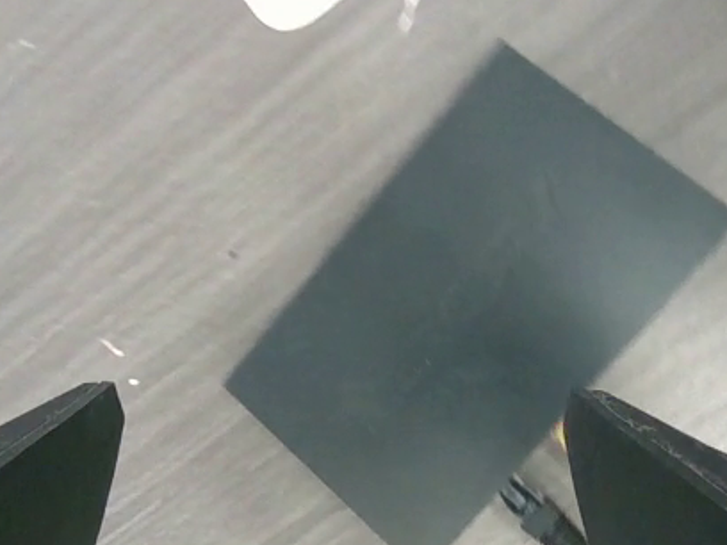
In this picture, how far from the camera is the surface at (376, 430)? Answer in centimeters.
26.4 centimeters
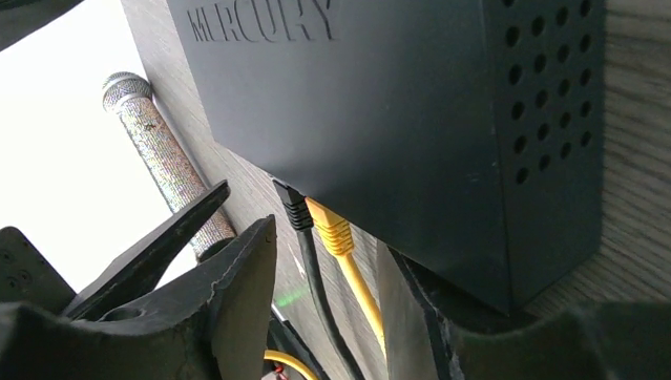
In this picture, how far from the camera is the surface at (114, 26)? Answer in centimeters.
50.1 centimeters
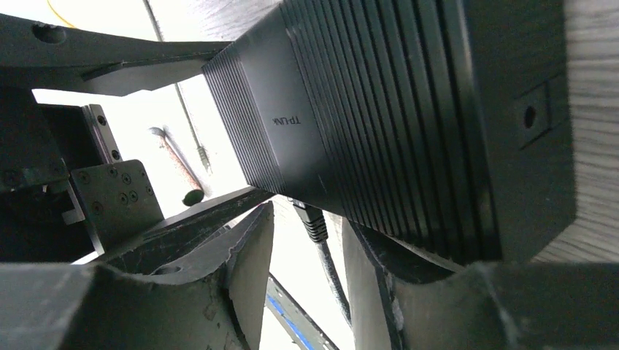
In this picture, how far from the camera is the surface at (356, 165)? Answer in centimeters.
8.4 centimeters
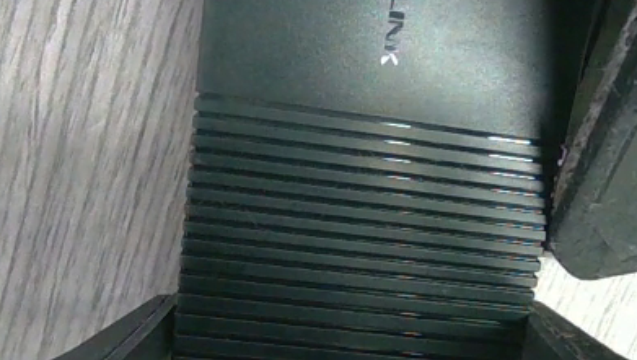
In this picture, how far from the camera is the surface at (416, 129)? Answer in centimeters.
12.0 centimeters
